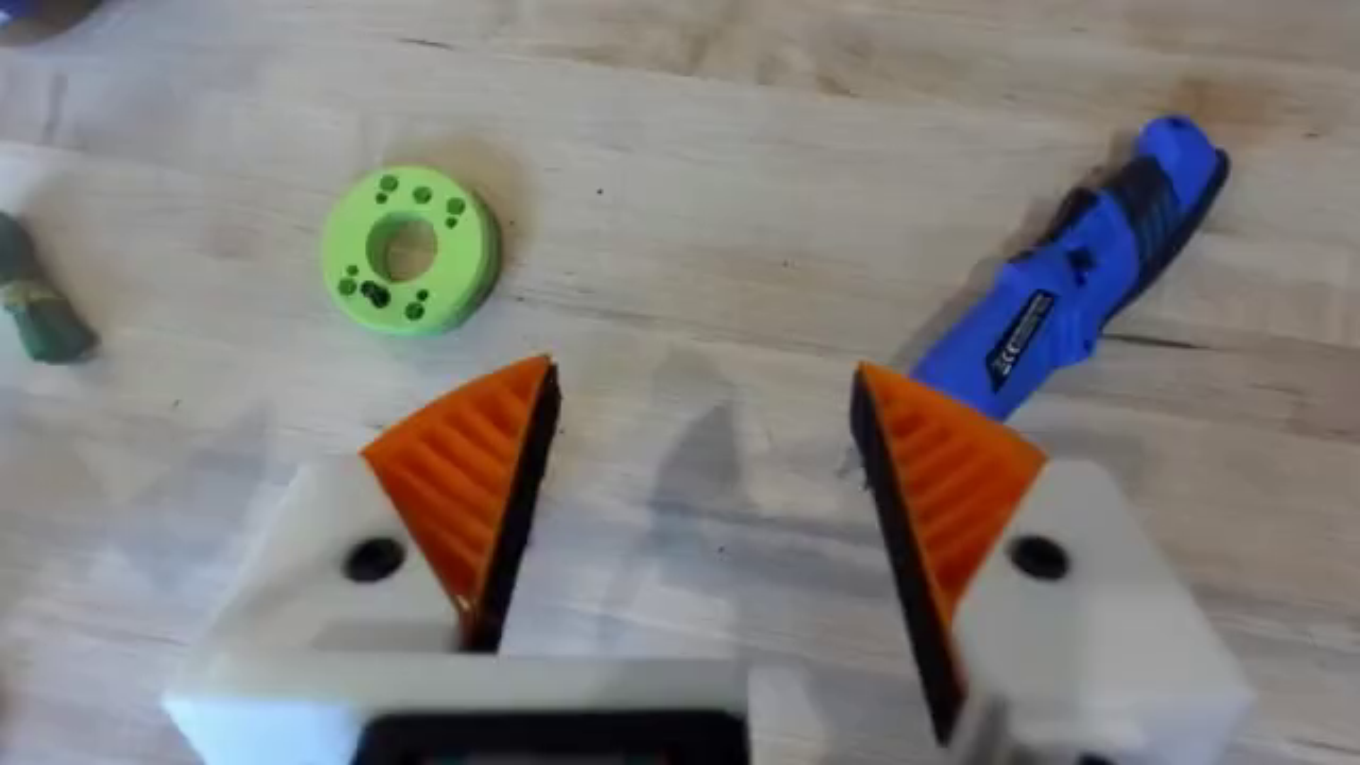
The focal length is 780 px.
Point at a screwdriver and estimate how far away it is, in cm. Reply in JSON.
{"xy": [1074, 287], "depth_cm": 34.4}
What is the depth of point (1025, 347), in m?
0.341
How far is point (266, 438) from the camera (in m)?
0.411
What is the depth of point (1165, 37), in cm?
39.3
